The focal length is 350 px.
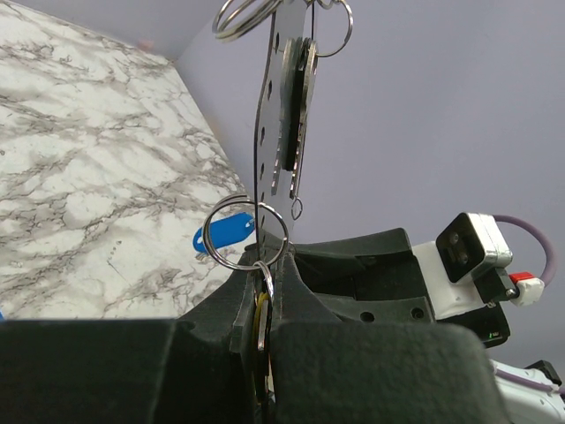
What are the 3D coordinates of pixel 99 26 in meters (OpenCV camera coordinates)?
(-0.368, -0.375, 0.675)

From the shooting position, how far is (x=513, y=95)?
0.578 meters

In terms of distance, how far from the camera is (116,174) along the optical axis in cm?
52.4

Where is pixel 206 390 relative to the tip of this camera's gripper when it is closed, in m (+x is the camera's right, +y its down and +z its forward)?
(-0.006, 0.008, -0.096)

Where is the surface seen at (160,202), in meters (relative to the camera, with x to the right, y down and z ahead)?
(-0.205, -0.022, 0.566)

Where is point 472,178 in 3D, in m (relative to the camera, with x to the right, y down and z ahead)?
(0.341, -0.068, 0.626)

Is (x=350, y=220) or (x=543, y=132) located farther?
(x=350, y=220)

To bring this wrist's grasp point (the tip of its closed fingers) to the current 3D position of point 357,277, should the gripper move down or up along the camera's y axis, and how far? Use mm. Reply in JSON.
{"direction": "down", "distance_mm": 28}

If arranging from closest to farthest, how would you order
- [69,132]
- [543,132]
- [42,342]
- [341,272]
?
[42,342], [341,272], [69,132], [543,132]

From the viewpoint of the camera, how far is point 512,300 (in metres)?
0.234

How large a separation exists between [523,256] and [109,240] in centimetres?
67.4

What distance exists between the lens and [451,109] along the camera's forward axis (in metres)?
0.623

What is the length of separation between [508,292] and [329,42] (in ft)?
2.059

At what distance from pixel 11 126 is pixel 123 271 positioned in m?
0.229

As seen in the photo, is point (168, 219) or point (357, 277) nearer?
point (357, 277)

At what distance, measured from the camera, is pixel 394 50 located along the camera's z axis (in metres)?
0.652

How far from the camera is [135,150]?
58.4 centimetres

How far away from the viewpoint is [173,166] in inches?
25.29

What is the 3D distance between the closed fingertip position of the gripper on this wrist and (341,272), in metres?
0.122

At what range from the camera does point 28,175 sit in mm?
415

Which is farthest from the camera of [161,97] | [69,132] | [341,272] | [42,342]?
[161,97]

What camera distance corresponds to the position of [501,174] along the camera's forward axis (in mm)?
604

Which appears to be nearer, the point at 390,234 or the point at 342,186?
the point at 390,234

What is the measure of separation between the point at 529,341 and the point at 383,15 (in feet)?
2.168

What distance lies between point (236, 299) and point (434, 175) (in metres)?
0.642

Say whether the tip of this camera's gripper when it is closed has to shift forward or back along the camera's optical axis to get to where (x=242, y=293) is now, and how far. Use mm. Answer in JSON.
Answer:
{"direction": "back", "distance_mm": 51}

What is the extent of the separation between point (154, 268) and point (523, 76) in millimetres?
660
